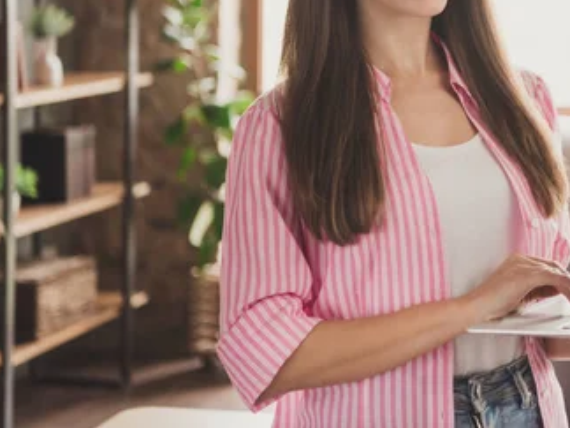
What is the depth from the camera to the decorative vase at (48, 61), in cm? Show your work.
Opposite edges: (48, 36), (50, 87)
Physical span across the view ≈ 16.5 cm
Span in the image = √((50 - 48)² + (87 - 36)²) = 51 px
Focal length ≈ 1340 px
Distance from the camera = focal length · physical span / span in the image = 1340 · 16.5 / 51 = 433.5 cm
